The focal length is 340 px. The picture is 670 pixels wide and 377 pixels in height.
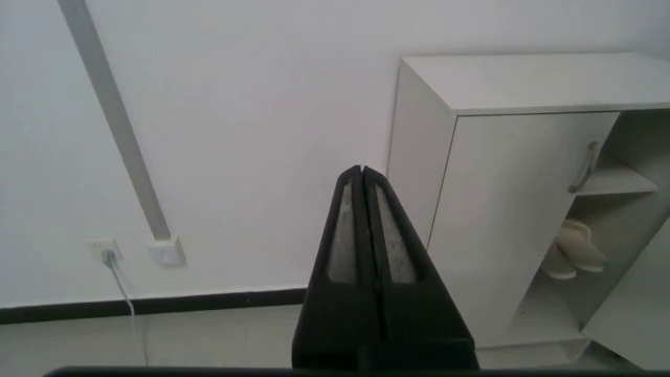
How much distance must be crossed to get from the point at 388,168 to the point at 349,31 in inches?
10.68

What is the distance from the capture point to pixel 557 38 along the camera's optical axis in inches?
23.93

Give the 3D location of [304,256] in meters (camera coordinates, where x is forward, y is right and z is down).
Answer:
(0.858, -0.076, 0.153)

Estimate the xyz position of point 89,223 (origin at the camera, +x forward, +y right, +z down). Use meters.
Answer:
(0.742, -0.529, 0.063)

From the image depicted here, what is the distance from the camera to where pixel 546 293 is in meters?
0.860

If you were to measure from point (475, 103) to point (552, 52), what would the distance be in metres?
0.354

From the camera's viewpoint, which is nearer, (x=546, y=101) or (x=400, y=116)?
(x=546, y=101)

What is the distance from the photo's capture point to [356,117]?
65.3 centimetres

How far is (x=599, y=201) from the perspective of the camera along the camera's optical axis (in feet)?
2.364

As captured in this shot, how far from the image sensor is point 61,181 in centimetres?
67.5

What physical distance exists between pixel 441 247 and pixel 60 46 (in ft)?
2.188

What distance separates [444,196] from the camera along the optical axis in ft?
1.495

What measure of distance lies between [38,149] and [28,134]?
0.097 ft

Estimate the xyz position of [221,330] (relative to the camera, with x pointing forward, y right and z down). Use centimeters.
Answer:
(89.7, -29.5, 35.4)

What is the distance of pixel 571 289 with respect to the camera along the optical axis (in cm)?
81.5

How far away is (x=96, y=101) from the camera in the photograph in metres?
0.588

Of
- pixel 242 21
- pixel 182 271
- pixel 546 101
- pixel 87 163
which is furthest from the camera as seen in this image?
pixel 182 271

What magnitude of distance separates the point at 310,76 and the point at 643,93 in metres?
0.471

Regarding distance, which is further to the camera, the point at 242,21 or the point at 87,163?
the point at 87,163

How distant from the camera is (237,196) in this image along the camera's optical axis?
0.730 metres

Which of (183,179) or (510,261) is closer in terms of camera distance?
(510,261)

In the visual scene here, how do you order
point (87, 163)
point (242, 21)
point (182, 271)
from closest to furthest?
1. point (242, 21)
2. point (87, 163)
3. point (182, 271)

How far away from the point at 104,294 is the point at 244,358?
15.56 inches
